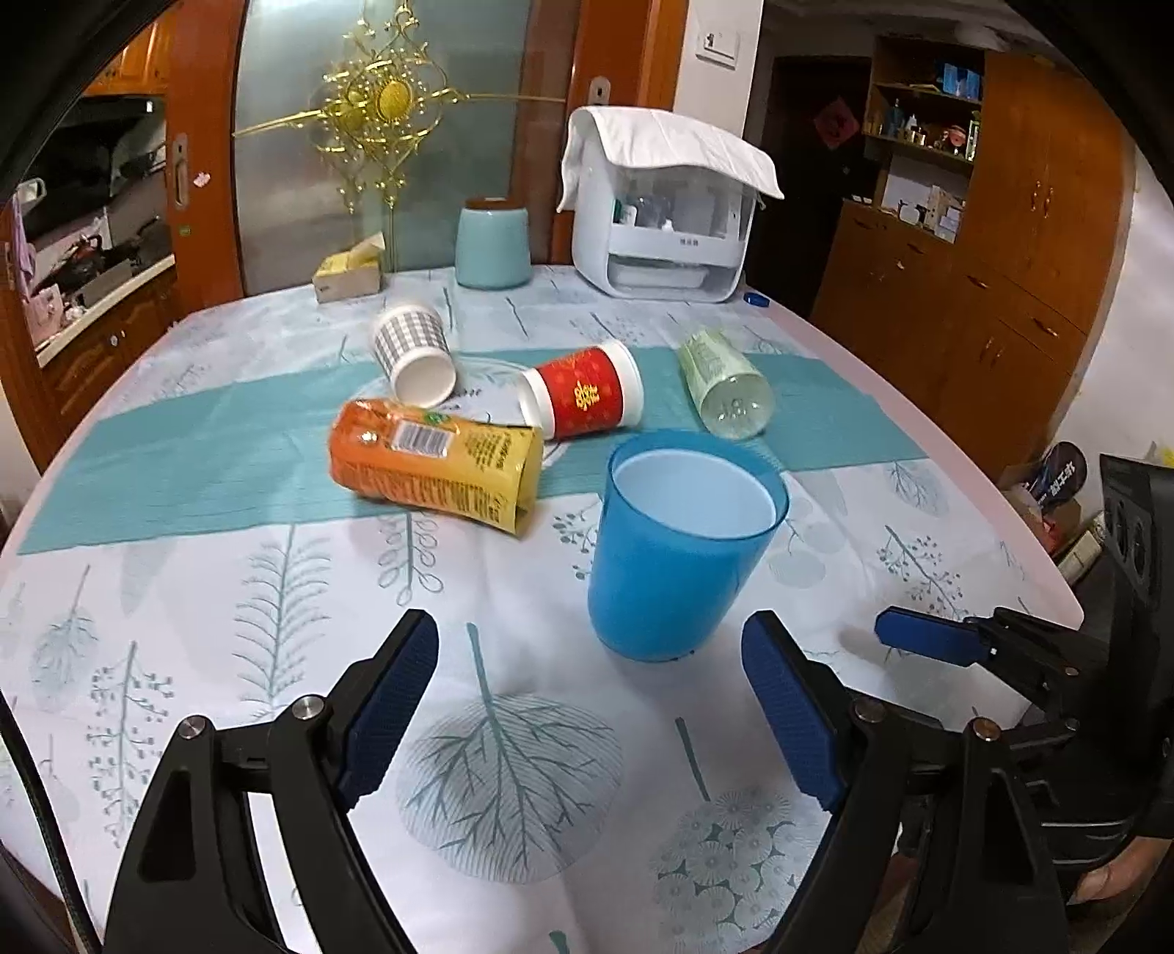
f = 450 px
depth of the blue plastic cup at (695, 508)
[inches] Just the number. 6
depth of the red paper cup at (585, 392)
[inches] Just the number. 12
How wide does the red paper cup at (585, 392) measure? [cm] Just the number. 6
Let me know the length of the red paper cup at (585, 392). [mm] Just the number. 93
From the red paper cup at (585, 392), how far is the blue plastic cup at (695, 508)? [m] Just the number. 0.17
